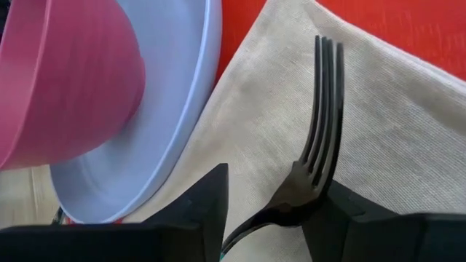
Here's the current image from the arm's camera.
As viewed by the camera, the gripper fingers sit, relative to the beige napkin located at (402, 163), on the left.
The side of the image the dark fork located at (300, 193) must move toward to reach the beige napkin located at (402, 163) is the right.
